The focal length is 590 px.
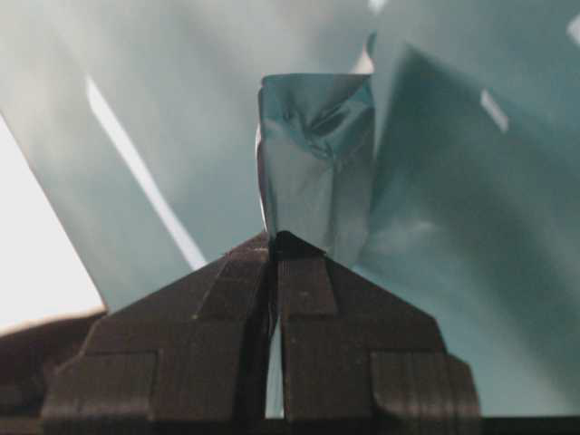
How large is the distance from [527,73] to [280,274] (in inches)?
7.12

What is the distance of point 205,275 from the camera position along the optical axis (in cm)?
11.4

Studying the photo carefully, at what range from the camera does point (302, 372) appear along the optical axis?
0.079m

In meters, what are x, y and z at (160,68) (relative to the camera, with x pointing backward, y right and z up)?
(-0.377, -0.080, 0.101)

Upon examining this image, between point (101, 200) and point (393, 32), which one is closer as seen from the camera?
point (393, 32)

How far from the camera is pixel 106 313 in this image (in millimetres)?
461

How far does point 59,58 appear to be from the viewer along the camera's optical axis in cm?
43.9

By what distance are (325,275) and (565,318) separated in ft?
0.622

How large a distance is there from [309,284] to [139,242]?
1.087 feet

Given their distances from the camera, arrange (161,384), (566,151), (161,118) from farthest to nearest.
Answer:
1. (161,118)
2. (566,151)
3. (161,384)

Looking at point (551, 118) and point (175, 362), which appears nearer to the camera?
point (175, 362)

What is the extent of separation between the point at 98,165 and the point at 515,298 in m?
0.303

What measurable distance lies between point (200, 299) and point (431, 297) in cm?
21.4

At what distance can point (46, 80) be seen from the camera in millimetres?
453

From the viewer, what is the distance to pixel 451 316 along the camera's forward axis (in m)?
0.290

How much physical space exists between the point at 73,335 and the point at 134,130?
7.67 inches

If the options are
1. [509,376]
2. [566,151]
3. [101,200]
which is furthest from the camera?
[101,200]

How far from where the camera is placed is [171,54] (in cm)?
37.0

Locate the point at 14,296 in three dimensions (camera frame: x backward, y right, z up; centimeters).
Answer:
(-53.6, -24.7, -6.4)

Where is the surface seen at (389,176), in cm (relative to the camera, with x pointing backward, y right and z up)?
(-29.5, 5.1, 2.5)

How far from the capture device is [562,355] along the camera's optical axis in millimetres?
263

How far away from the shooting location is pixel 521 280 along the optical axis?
267 mm

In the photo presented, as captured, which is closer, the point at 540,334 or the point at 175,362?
the point at 175,362
